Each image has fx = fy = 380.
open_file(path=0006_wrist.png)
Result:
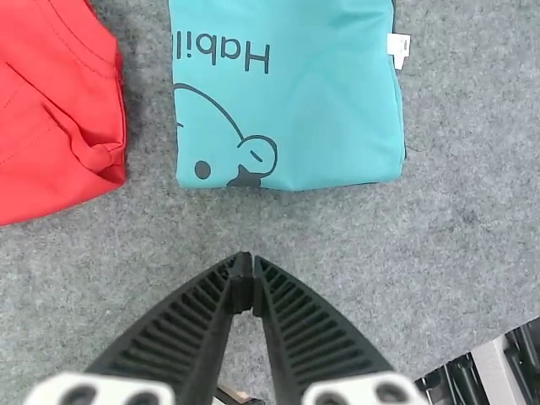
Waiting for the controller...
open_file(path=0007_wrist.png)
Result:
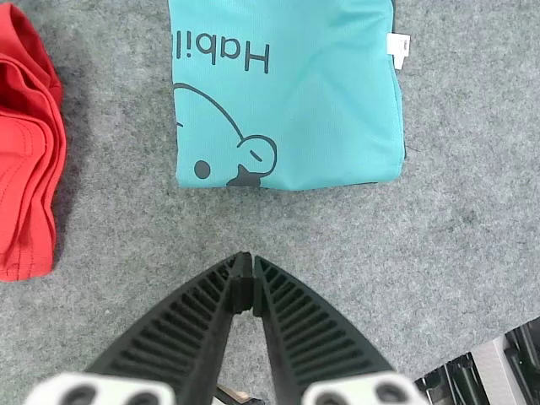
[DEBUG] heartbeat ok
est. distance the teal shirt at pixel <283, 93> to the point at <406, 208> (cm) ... 13.4
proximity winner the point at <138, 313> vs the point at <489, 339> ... point at <138, 313>
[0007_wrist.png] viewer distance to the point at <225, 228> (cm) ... 27.1
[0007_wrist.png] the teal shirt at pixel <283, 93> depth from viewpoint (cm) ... 25.0
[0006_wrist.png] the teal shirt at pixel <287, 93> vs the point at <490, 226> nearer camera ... teal shirt at pixel <287, 93>
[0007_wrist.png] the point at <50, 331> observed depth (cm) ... 24.7
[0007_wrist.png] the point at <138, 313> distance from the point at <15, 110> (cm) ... 14.4
